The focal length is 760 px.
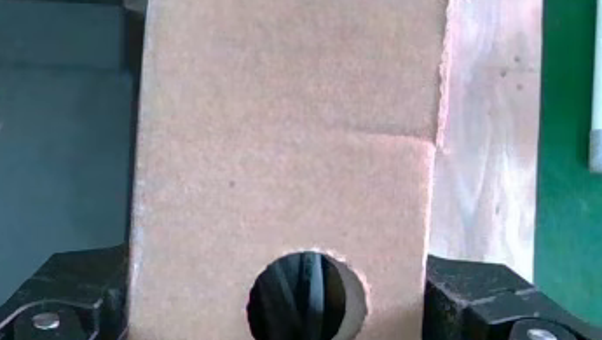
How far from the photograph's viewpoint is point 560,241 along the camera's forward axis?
3.945 ft

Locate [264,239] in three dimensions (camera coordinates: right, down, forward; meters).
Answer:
(-0.006, 0.012, 0.128)

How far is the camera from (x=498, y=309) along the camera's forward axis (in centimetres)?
12.6

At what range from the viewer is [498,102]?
113.7 cm

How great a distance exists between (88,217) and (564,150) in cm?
90.2

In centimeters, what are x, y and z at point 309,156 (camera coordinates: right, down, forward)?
(0.1, -0.2, 12.9)

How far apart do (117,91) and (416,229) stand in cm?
36.9

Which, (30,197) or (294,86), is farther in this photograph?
(30,197)

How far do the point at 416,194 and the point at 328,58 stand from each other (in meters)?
0.027

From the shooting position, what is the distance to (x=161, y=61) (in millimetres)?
125

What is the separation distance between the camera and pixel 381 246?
13.1 centimetres

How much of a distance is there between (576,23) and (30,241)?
97.1 centimetres

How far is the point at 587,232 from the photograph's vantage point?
3.987 feet

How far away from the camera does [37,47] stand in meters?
0.446

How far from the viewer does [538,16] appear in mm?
1152

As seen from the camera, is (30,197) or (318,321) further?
(30,197)

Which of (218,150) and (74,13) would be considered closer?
(218,150)

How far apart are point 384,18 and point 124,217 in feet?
1.218

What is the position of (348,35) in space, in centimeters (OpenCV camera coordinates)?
(0.7, -2.2, 13.1)

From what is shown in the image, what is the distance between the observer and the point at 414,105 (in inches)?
5.22

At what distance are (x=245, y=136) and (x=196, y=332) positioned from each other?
0.110ft
